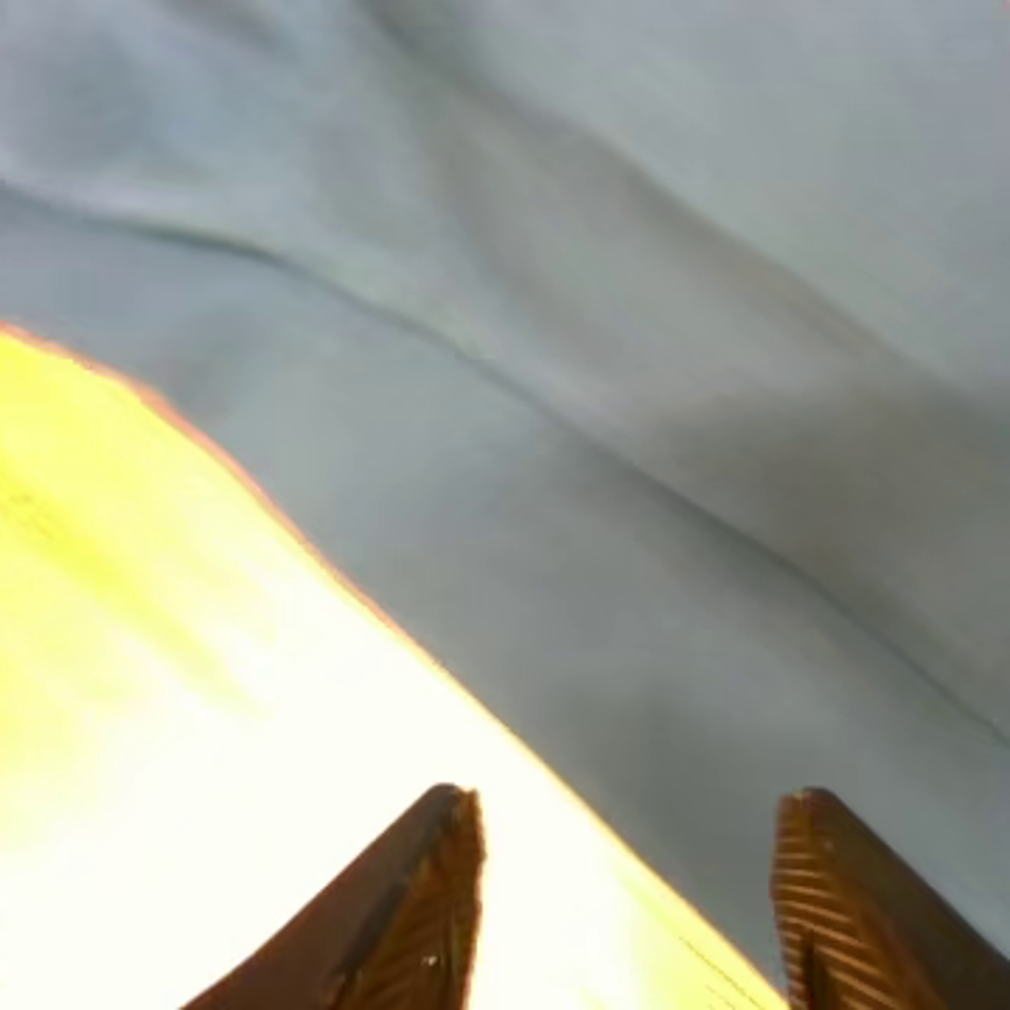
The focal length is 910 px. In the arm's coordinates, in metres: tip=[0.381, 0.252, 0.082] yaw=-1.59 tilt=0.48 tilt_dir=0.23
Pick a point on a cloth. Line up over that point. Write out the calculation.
Cloth: pixel (859, 368)
Going straight down, the gripper lands at: (684, 691)
Offset right in the picture ≈ 0.035 m
Offset up in the picture ≈ 0.065 m
Picture right, in the arm's axes = (cos(yaw), sin(yaw)) = (cos(-1.59), sin(-1.59)) = (-0.019, -1.000)
Picture up, in the arm's axes = (-sin(yaw), cos(yaw)) = (1.000, -0.019)
Move = offset right · picture right + offset up · picture up = 0.035 · (-0.019, -1.000) + 0.065 · (1.000, -0.019) = (0.064, -0.036) m
Goal = tip + move = (0.381, 0.252) + (0.064, -0.036) = (0.445, 0.216) m
Distance to move = √(0.064² + (-0.036)²) = 0.073 m
Lined up already (within 0.02 m)? 0.073 ≥ 0.02, so no
